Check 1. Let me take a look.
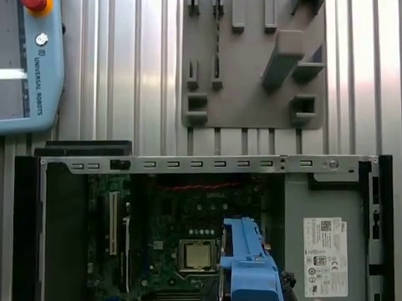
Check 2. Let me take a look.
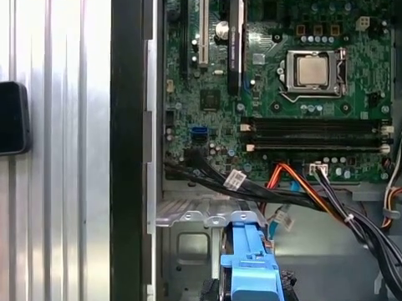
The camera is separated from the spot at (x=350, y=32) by 34.9cm.
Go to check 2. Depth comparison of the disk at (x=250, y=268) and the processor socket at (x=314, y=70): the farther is the processor socket.
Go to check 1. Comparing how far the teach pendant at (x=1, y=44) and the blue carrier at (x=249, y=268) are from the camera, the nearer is the blue carrier.
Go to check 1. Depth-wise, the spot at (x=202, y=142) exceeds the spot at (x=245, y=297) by 36.2cm.
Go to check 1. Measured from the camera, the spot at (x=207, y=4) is 49.5cm away.
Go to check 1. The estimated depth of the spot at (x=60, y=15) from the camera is 48.2cm.
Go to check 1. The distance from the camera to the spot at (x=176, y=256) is 45.7cm.
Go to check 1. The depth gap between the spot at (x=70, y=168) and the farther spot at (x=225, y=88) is 16.4cm.
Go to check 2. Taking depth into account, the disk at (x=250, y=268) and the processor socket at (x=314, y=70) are 27.8cm apart.
